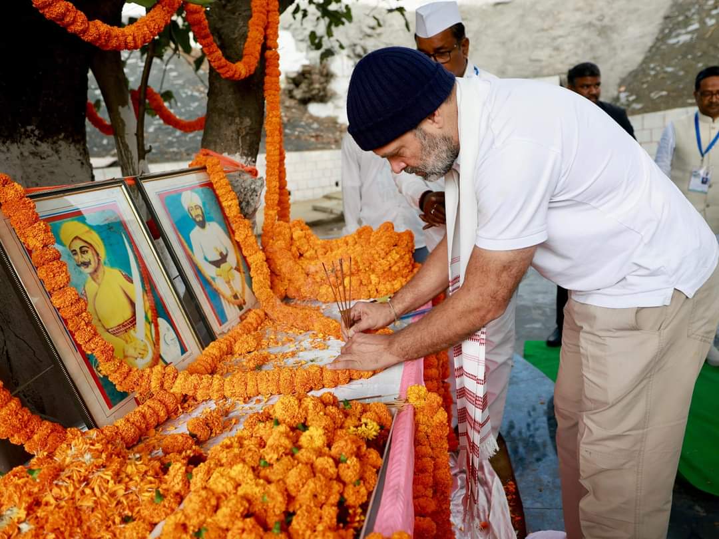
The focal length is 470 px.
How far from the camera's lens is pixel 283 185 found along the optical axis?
315 cm

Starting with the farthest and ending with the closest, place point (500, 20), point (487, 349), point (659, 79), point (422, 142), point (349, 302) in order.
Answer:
point (500, 20) > point (659, 79) > point (487, 349) > point (349, 302) > point (422, 142)

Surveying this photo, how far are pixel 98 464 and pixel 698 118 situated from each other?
4.44 metres

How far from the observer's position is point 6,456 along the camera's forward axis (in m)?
1.33

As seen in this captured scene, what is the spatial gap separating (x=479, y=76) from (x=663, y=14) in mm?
12498

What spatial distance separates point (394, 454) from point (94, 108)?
4.32m

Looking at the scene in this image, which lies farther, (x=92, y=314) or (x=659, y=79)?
(x=659, y=79)

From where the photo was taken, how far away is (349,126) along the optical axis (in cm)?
136

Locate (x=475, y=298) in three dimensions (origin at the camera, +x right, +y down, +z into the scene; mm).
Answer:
(325, 82, 1332)

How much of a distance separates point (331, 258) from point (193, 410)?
3.94 ft

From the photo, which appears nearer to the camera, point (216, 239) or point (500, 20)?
point (216, 239)

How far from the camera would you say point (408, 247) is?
264 cm

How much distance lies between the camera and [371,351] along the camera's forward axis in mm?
1572

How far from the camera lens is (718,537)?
211 cm

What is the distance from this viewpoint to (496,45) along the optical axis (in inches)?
561

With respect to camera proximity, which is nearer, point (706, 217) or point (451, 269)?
point (451, 269)

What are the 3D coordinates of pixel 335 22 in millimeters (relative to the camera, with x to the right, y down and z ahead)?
(-198, -2071, 3969)

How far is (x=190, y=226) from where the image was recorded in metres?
2.05

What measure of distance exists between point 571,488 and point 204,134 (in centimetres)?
287

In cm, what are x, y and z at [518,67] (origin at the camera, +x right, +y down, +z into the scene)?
(476, -604, 1412)

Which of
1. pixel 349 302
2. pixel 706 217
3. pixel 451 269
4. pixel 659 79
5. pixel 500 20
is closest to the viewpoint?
pixel 451 269

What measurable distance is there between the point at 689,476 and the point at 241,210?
2.71m

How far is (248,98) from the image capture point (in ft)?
10.0
